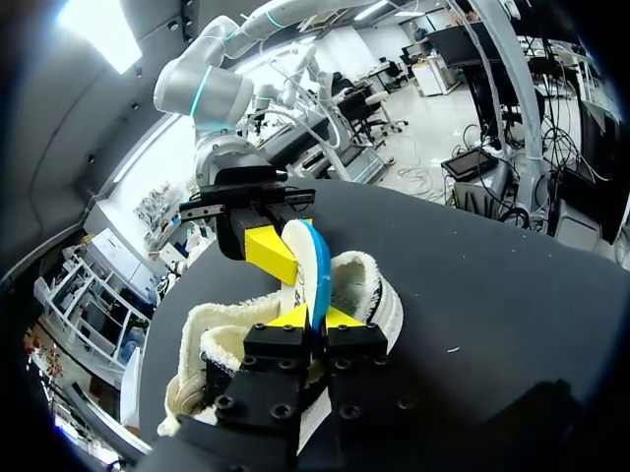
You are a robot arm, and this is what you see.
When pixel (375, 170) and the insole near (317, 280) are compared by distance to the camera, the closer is the insole near (317, 280).
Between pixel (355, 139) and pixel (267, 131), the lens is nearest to pixel (355, 139).
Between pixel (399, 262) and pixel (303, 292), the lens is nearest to pixel (303, 292).
